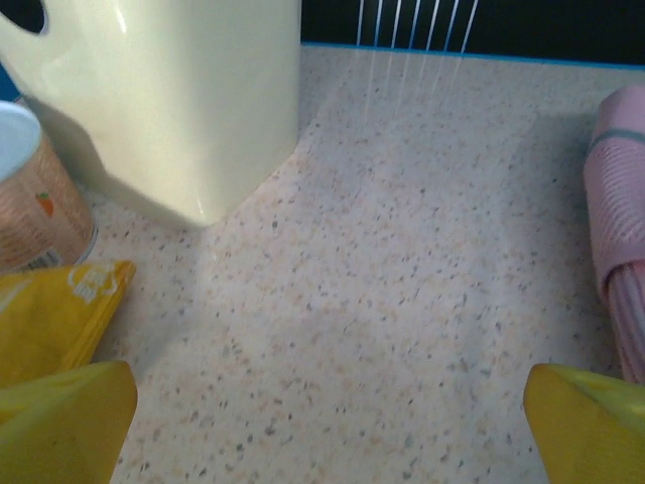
Operator: Does reaching the white-lidded cup near column 30, row 192 mean moving the hand left or right? Tell me briefly.
Robot: Left, that's it.
Operator: What side-to-side motion aligns the claw with the cream holder near column 191, row 91? Measure in metres. Tell me briefly.
Robot: About 0.058 metres to the left, I think.
Operator: Tell me whether the yellow packet near column 50, row 313 is left or right of the end effector. Tell me briefly.
Robot: left
